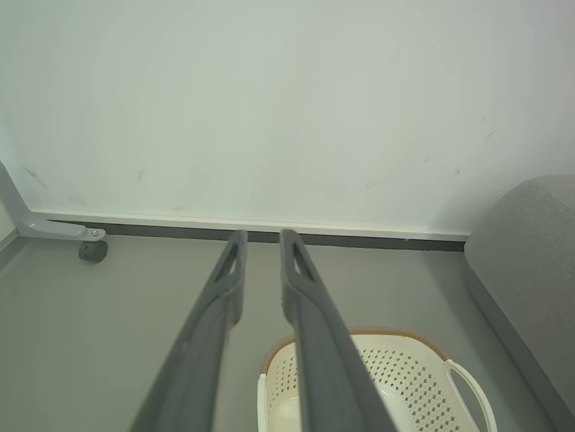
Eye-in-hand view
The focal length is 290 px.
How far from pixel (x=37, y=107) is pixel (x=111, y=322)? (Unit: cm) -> 48.7 cm
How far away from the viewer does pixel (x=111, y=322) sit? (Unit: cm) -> 56.6 cm
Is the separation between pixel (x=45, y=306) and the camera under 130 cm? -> yes
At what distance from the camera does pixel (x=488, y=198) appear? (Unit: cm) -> 78.0 cm
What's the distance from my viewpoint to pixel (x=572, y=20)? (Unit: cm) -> 55.3 cm
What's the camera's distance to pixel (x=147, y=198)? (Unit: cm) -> 71.2 cm
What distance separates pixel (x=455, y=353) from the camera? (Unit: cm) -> 62.0 cm
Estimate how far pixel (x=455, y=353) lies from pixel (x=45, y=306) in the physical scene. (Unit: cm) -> 89.2 cm
